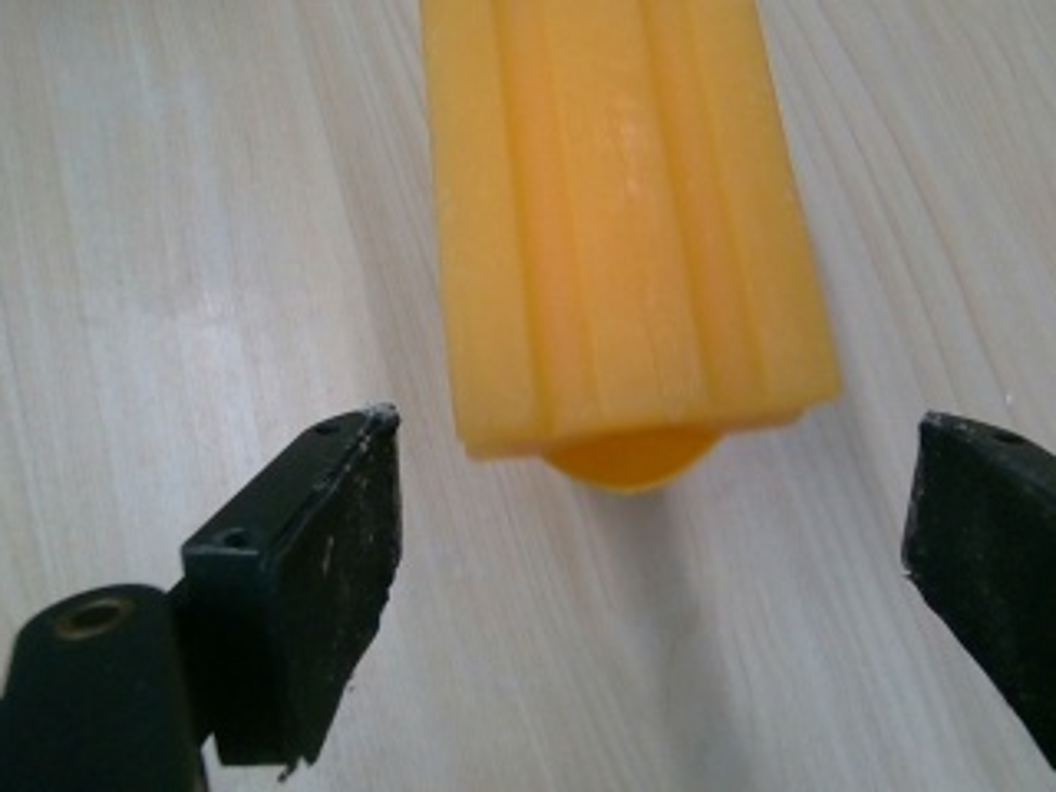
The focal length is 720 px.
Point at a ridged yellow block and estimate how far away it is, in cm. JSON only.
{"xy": [635, 315], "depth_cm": 13.2}
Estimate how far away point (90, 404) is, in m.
0.208
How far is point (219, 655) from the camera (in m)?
0.066
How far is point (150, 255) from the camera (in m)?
0.221
